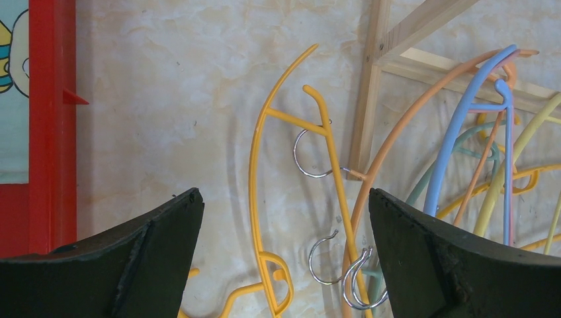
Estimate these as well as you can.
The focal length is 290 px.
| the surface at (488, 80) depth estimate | 29.9 cm |
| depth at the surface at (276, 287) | 28.9 cm |
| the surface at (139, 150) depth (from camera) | 26.7 cm |
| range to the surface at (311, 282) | 29.7 cm |
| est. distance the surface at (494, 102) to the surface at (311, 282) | 31.5 cm |
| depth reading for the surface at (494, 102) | 35.6 cm |
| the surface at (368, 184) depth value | 28.4 cm |
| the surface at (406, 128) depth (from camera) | 33.2 cm |
